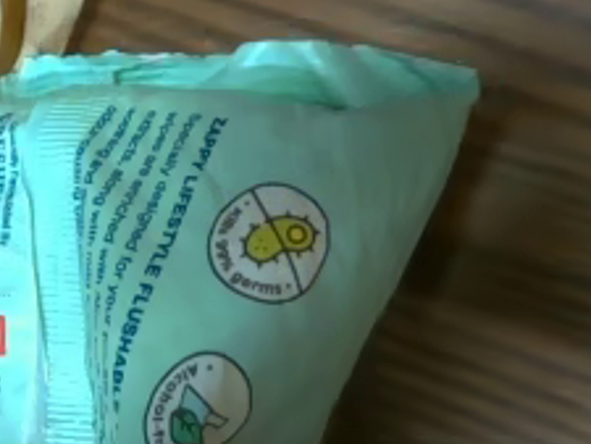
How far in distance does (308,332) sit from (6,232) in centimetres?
4.0

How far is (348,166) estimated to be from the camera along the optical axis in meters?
0.100

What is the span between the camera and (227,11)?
0.145m

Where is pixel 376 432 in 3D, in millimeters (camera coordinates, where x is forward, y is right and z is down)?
(143, 13, 35)

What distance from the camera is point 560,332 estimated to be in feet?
0.443

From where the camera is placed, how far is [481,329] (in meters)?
0.138

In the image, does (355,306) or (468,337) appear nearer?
(355,306)

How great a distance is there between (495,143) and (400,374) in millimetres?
40

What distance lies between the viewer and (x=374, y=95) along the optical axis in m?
0.106

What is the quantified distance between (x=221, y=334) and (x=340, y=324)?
0.015 m

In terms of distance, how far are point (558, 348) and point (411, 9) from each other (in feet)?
0.187

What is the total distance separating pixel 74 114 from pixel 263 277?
31mm

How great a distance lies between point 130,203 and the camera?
95 millimetres

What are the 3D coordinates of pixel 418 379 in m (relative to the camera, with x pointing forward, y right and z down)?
(0.141, 0.020, 0.026)

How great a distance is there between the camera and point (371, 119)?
0.102 metres

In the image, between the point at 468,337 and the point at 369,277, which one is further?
the point at 468,337

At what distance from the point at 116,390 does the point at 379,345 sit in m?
0.062

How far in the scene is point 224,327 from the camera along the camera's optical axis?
0.305ft

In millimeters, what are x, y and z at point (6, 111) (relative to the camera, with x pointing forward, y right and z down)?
(110, -39, -15)

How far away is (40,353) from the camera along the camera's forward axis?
10.1 centimetres
